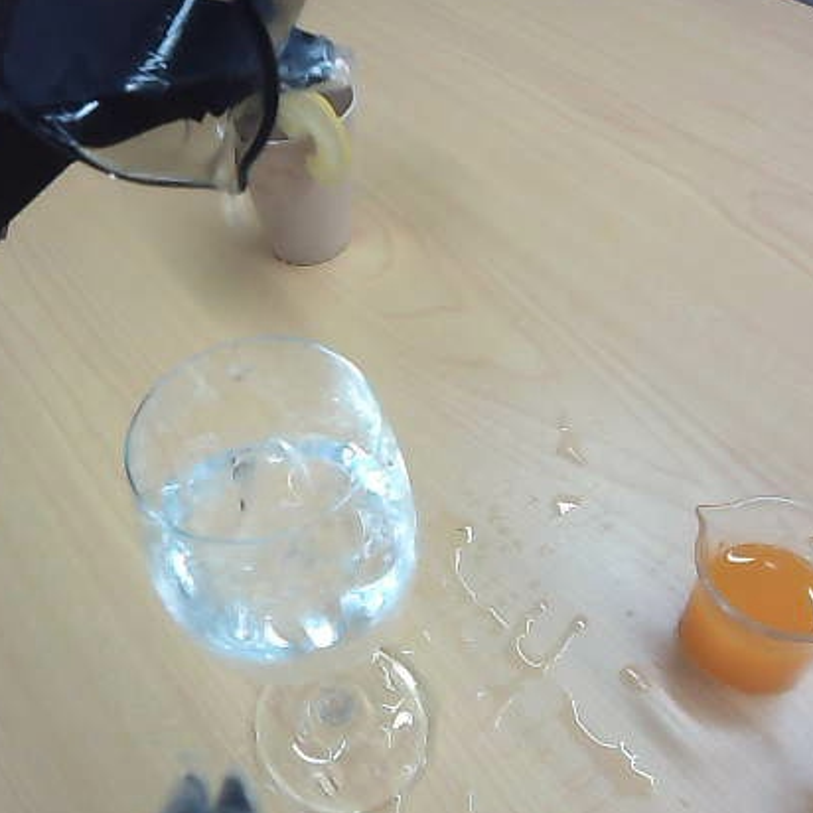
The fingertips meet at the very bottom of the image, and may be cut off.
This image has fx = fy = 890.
[request] How far is the measuring cup at (x=758, y=656) displaced sideways from the gripper fingers? [centimeters]
[reply] right: 17.6
[request] Distance the end effector must still advance to draw level with the measuring cup at (x=758, y=656)? [centimeters]
[reply] 18.7
